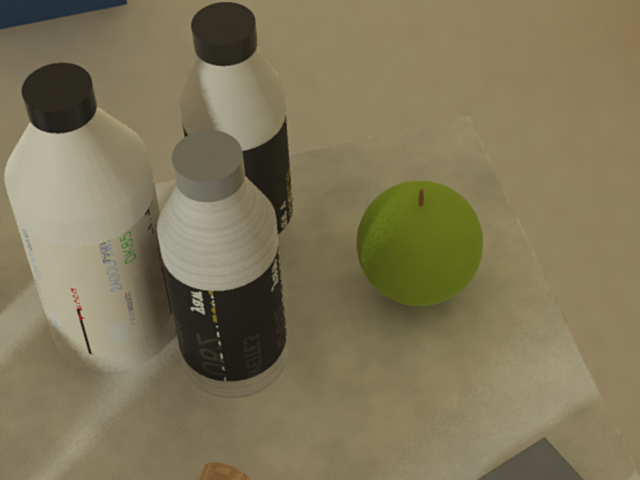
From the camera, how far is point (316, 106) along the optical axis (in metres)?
1.93

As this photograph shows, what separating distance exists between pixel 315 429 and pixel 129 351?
100 millimetres

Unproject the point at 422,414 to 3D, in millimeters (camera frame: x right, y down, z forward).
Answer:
(50, 85, 666)

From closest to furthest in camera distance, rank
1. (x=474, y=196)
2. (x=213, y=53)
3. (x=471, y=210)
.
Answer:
(x=213, y=53), (x=471, y=210), (x=474, y=196)

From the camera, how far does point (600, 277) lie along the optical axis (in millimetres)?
1719

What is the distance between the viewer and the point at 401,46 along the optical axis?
2.00 m

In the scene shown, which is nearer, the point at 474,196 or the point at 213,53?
the point at 213,53

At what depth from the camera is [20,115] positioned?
6.356 feet

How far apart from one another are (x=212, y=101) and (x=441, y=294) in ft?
0.48

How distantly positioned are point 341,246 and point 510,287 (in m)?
0.09

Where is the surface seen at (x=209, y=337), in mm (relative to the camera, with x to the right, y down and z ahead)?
(-51, 45, 637)

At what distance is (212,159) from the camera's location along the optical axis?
578 mm

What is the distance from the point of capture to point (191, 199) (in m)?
0.58

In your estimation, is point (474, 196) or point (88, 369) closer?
point (88, 369)

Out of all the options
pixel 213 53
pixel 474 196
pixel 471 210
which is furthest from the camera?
pixel 474 196

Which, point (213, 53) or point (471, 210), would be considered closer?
point (213, 53)

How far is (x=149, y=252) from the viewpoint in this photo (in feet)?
2.10

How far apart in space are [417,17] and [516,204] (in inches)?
15.33

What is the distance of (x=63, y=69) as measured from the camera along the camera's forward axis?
58.8cm

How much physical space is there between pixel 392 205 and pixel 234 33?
118 millimetres

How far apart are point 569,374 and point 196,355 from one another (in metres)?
0.18

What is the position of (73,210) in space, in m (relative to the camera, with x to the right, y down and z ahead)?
(-0.107, -0.013, 0.597)

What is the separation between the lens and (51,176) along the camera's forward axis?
593 mm
